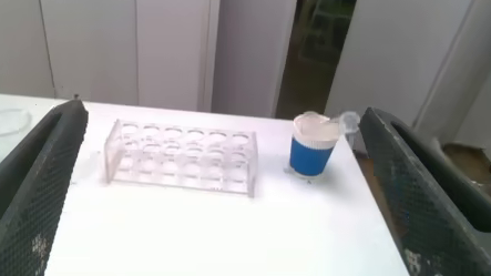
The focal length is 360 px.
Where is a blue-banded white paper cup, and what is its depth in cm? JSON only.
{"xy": [315, 136], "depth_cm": 56.7}
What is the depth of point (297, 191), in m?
0.586
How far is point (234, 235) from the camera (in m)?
0.506
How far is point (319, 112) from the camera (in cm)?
216.9
